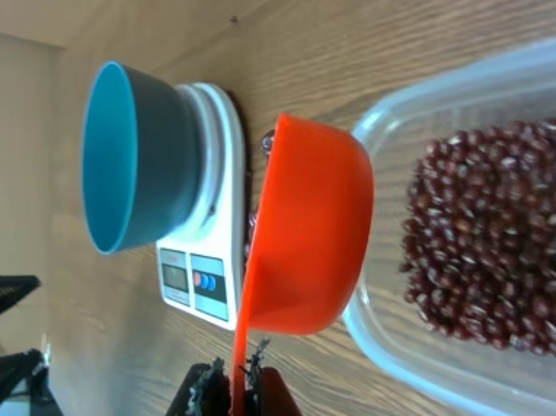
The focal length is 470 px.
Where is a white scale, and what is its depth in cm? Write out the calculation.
Position in the image: (200, 253)
Endpoints: (197, 316), (206, 84)
Apparent size = sqrt((206 - 197)**2 + (316 - 84)**2) = 232 px
Physical size ~ 21.5 cm
Distance from the camera = focal length * physical size / apparent size = 470 * 21.5 / 232 = 43.6 cm
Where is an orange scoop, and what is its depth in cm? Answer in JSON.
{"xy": [316, 200], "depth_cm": 10.7}
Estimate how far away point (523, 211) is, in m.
0.182
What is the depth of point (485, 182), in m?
0.190
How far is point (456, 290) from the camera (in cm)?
20.1
